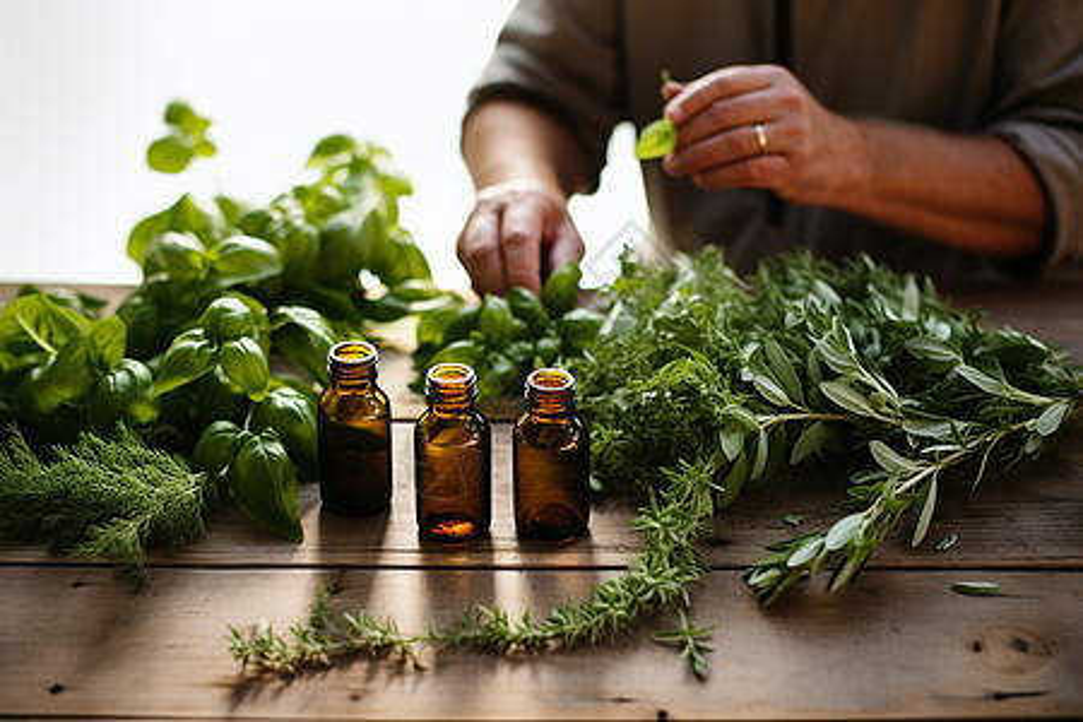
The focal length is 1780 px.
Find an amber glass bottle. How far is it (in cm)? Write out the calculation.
Location: (453, 458)
Edge pixels: (451, 364), (453, 540)
Size in pixels = √((453 - 451)² + (540 - 364)²) = 176 px
Physical size ≈ 7.4 cm
Distance from the camera = focal length × physical size / size in pixels = 1780 × 7.4 / 176 = 74.8 cm
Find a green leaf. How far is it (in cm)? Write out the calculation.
Location: (265, 484)
Edge pixels: (249, 439), (290, 540)
Size in pixels = √((290 - 249)² + (540 - 439)²) = 109 px
Physical size ≈ 4.6 cm
Distance from the camera = focal length × physical size / size in pixels = 1780 × 4.6 / 109 = 75.1 cm
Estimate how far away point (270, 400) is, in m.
0.791
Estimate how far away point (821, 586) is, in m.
0.716
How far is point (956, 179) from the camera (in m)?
1.010
